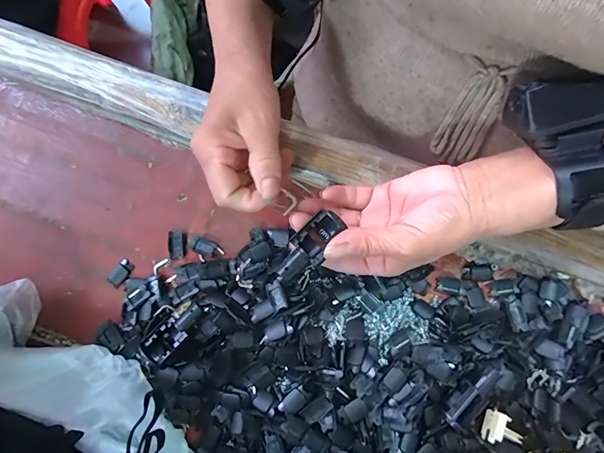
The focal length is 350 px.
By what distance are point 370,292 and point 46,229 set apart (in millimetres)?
287

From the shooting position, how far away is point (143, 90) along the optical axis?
0.995 feet

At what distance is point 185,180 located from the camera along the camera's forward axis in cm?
31.3

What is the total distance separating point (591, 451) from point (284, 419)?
0.247 meters

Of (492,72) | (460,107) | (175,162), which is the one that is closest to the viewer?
(492,72)

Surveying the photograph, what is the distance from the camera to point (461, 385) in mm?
277

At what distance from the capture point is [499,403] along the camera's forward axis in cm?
27.5

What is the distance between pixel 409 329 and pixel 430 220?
4.21 inches

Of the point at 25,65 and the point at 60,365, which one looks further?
the point at 25,65

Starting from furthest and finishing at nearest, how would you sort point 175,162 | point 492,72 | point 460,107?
point 175,162 > point 460,107 > point 492,72

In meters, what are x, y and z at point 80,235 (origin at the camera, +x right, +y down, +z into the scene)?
(-0.195, 0.008, 0.310)

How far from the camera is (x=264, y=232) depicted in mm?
303

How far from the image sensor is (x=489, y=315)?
28.3cm

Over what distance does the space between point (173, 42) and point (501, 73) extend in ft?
1.908

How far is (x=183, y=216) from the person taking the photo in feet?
1.016

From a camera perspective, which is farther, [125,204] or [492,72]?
[125,204]

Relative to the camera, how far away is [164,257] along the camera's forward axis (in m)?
0.306

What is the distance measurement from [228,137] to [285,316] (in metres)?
0.140

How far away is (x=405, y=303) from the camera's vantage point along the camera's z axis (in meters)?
0.289

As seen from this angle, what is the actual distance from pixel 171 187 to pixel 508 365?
1.032ft

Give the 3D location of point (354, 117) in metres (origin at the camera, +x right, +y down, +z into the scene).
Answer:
(0.055, -0.113, 0.366)

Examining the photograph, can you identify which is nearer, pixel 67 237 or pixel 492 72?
pixel 492 72

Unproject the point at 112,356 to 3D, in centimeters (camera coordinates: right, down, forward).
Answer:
(-15.6, 10.7, 29.1)
